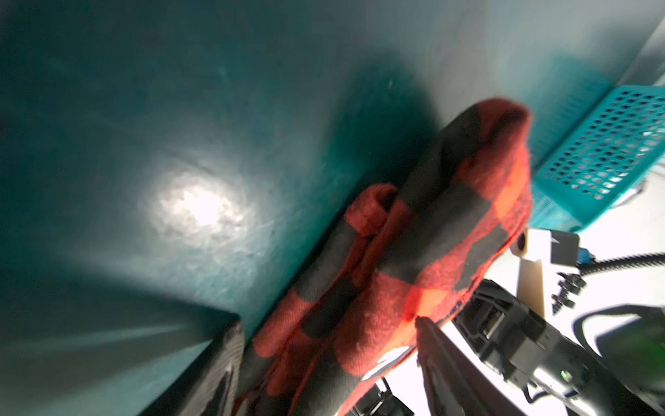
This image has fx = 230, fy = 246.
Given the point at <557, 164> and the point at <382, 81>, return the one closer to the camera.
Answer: point at <382, 81>
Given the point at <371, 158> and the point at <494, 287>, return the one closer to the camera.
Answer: point at <371, 158>
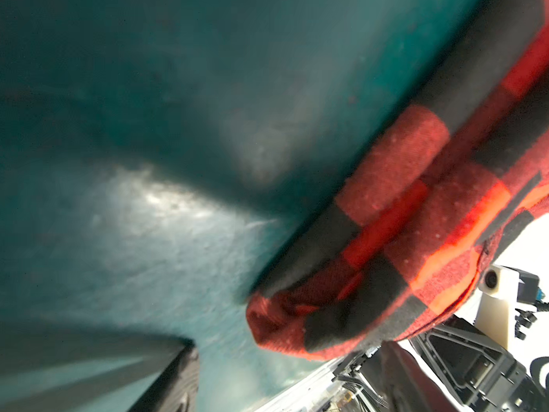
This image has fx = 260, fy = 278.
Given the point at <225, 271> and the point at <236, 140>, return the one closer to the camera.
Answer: point at <236, 140>
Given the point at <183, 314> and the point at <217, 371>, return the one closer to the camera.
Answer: point at <183, 314>
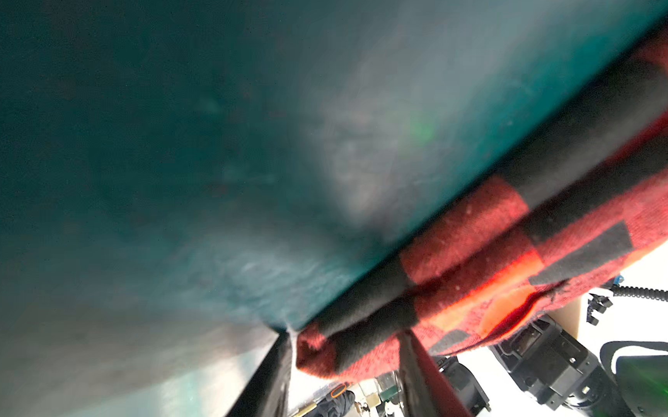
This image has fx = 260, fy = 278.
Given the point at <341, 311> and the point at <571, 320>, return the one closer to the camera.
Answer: point at <341, 311>
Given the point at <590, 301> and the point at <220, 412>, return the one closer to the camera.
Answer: point at <220, 412>
